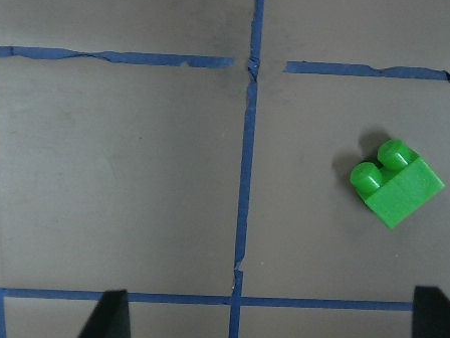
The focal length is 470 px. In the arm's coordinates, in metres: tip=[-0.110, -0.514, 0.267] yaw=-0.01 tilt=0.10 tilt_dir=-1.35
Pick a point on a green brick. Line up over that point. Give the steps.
Green brick: at (394, 188)
Going straight down, the gripper lands at: (242, 136)
Gap right in the picture: about 0.131 m
Gap up in the picture: about -0.044 m
Picture right, in the arm's axes = (cos(yaw), sin(yaw)) = (cos(-0.01), sin(-0.01)) = (1.000, -0.010)
Picture up, in the arm's axes = (-sin(yaw), cos(yaw)) = (0.010, 1.000)
Move = gap right * picture right + gap up * picture up = 0.131 * (1.000, -0.010) + (-0.044) * (0.010, 1.000) = (0.131, -0.045) m
Goal = tip + move = (-0.110, -0.514) + (0.131, -0.045) = (0.021, -0.559) m
Length of the move = sqrt(0.131^2 + (-0.045)^2) = 0.139 m
Lined up before moving (within 0.02 m)? 0.139 >= 0.02, so no
